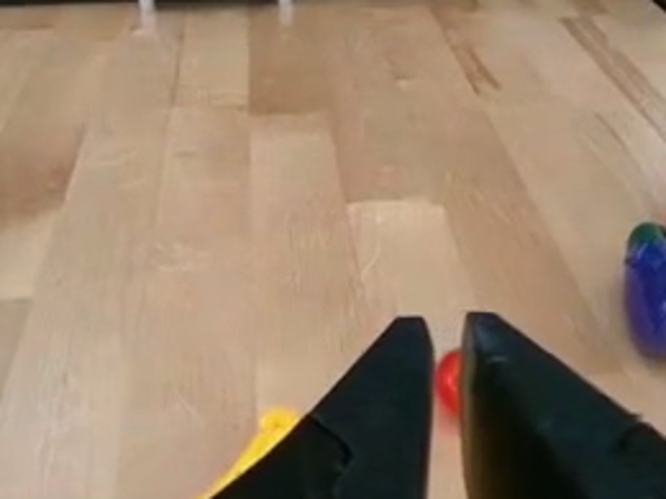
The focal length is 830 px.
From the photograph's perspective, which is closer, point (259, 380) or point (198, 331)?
point (259, 380)

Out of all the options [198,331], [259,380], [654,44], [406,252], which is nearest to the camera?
[259,380]

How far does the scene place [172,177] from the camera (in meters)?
0.440

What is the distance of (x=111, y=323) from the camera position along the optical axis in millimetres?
346

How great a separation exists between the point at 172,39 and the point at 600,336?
0.385 meters

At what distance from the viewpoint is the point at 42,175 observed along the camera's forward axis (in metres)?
0.441

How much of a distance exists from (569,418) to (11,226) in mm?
374

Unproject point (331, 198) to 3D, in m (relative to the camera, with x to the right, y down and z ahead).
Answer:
(0.000, -0.026, 0.422)

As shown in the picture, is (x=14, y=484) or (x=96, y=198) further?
(x=96, y=198)

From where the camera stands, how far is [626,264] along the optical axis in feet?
1.139

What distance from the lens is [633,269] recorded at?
33.7 centimetres

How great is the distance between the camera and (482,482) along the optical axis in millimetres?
89

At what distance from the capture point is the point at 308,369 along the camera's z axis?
1.063 ft

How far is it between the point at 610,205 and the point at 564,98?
0.400 feet

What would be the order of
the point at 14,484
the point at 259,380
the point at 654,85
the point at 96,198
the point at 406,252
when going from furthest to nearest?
the point at 654,85 > the point at 96,198 > the point at 406,252 > the point at 259,380 > the point at 14,484

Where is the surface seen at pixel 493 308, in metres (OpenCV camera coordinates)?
(0.068, 0.025, 0.352)

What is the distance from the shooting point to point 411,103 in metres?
0.505

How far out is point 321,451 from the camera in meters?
0.068

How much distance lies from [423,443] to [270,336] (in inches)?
10.65

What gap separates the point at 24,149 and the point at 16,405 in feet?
0.647

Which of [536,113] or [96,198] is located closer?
[96,198]

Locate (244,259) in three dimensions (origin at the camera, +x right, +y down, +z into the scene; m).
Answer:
(-0.040, 0.004, 0.381)

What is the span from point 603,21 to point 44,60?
407 mm
